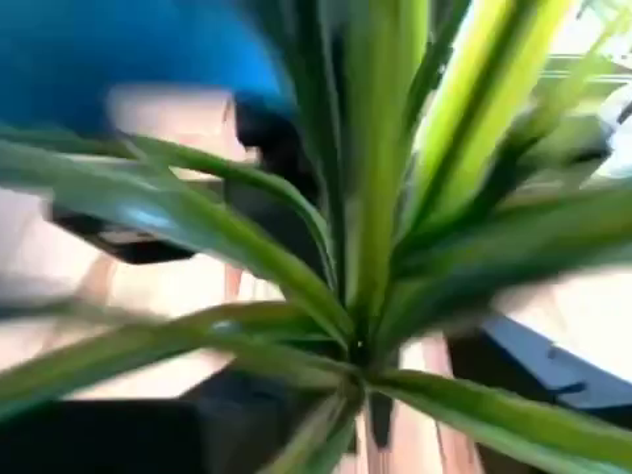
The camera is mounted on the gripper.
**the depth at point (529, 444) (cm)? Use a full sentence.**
From where the picture was taken, point (529, 444) is about 6.2cm away.

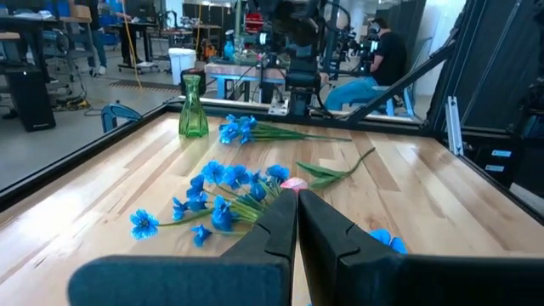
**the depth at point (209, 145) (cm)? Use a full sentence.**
From where the picture was taken, point (209, 145) is about 57.6cm away.

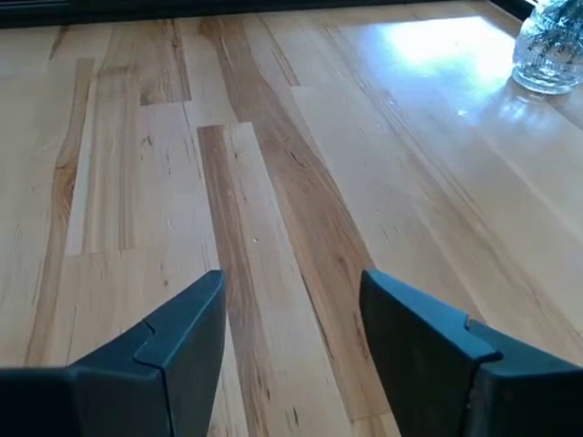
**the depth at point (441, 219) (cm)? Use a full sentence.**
From where the picture was taken, point (441, 219) is about 26.3cm away.

